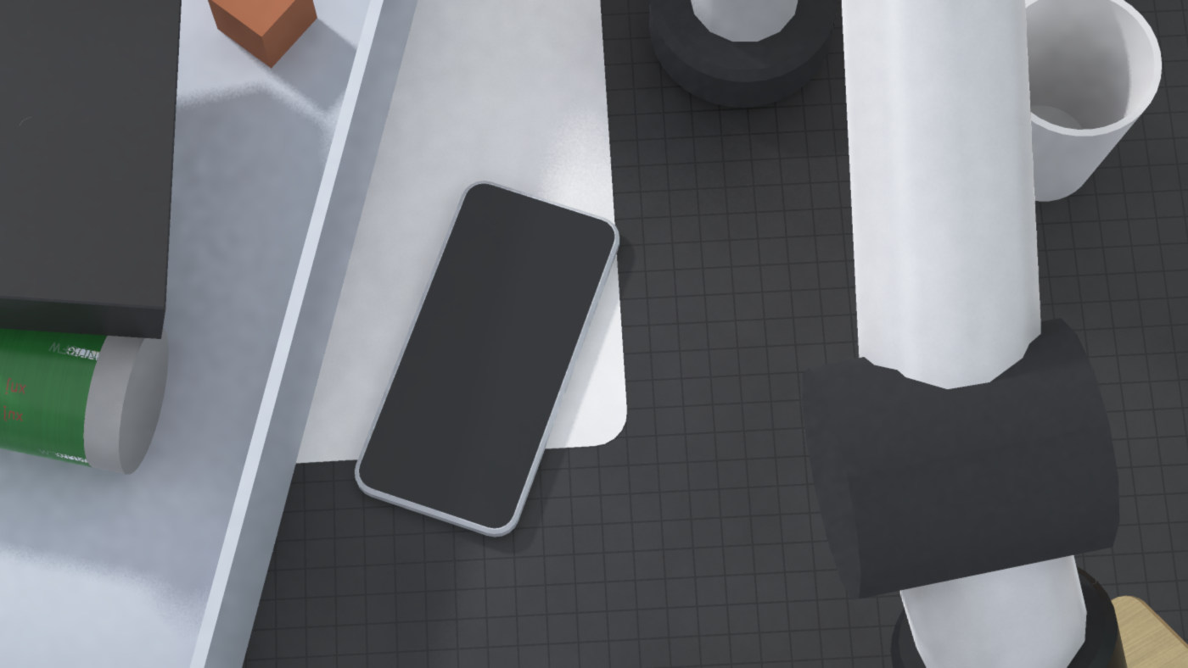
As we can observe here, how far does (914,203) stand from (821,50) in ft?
1.538

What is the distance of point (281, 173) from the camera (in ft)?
3.611

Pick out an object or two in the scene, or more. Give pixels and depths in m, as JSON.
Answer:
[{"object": "phone", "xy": [488, 359], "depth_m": 1.065}]

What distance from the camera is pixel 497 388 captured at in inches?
41.76

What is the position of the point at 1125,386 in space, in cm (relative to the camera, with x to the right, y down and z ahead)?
(23.2, 2.3, 106.8)

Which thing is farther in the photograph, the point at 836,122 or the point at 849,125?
the point at 836,122

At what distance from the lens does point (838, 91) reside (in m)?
1.116

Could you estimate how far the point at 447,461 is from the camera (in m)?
1.050

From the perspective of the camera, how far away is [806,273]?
108.7 cm

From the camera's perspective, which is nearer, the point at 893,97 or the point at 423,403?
the point at 893,97

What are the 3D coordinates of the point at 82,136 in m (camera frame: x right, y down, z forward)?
(-0.211, -0.082, 1.011)

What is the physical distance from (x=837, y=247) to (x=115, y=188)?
0.317 m

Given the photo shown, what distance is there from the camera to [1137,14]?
1022mm

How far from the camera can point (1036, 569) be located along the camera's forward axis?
2.160 feet

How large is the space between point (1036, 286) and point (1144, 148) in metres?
0.481

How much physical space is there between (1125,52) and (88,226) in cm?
44.0

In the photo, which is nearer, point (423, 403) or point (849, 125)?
point (849, 125)

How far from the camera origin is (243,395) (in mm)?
1066
